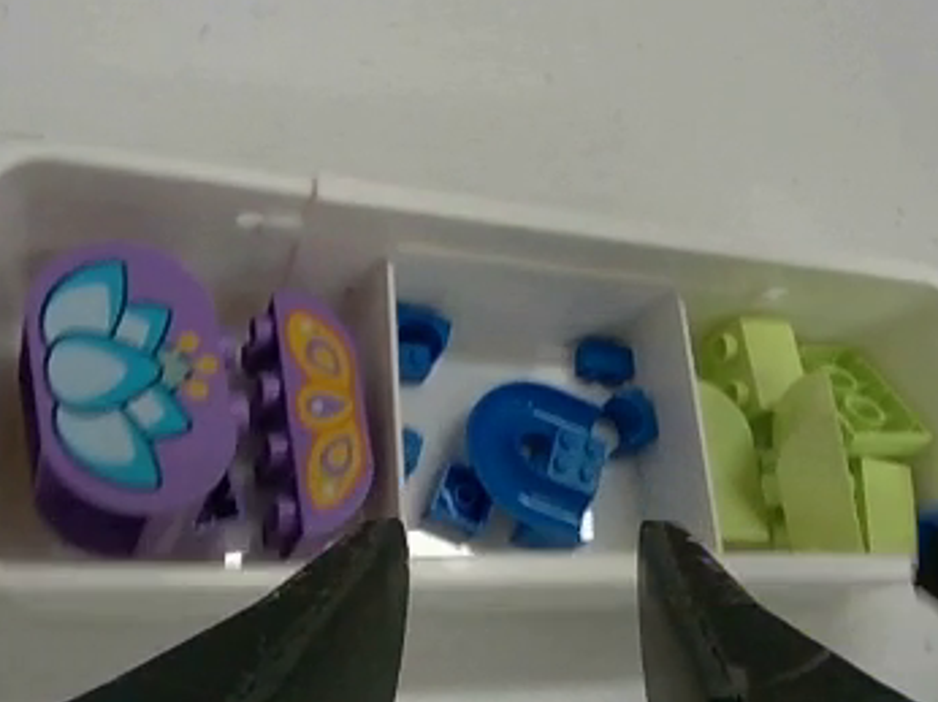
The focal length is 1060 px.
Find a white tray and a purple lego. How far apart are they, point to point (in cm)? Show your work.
White tray: pixel (521, 277), depth ≈ 29.0 cm
Purple lego: pixel (128, 413), depth ≈ 21.5 cm
Difference in the image plane ≈ 8.5 cm
Depth difference = 29.0 − 21.5 = 7.5 cm
Total distance = √(difference in the image plane² + depth difference²) = √(8.5² + 7.5²) = 11.3 cm
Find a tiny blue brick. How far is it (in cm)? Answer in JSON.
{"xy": [600, 359], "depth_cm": 32.4}
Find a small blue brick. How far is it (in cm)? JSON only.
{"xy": [630, 410], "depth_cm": 31.5}
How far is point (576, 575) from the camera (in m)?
0.238
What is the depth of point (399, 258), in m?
0.274
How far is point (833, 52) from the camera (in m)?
0.449
